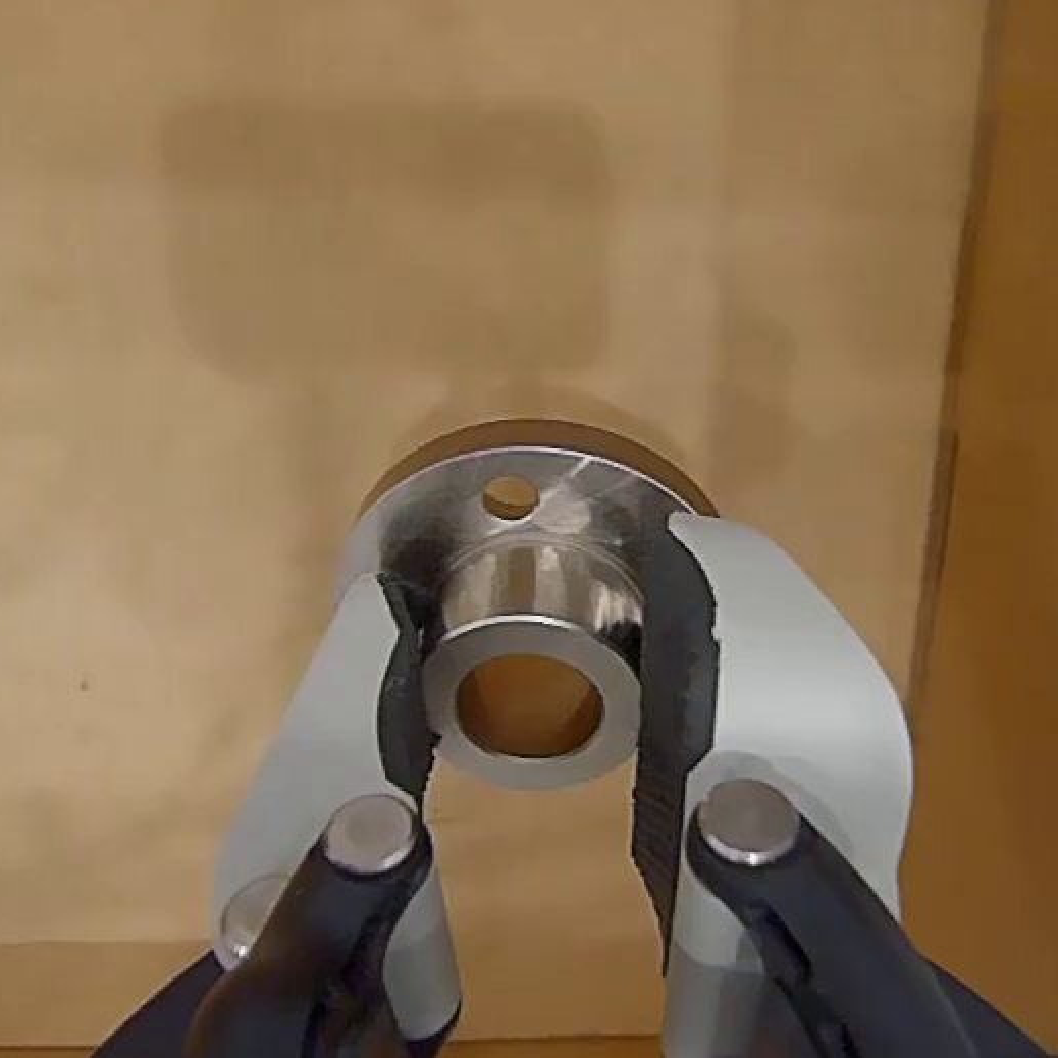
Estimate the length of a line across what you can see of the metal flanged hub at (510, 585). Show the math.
Physical size ≈ 4.8 cm
Opposite edges: (453, 762), (562, 427)
Size in the image = sqrt((562 - 453)^2 + (762 - 427)^2) = 352 px
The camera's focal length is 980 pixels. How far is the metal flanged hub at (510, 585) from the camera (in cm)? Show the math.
Distance = focal length * physical size / size in the image = 980 * 4.8 / 352 = 13.4 cm
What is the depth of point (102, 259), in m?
0.155
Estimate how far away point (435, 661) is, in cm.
12.9
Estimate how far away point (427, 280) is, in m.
0.159
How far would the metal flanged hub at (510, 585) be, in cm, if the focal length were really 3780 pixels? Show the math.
Distance = focal length * physical size / size in the image = 3780 * 4.8 / 352 = 51.5 cm
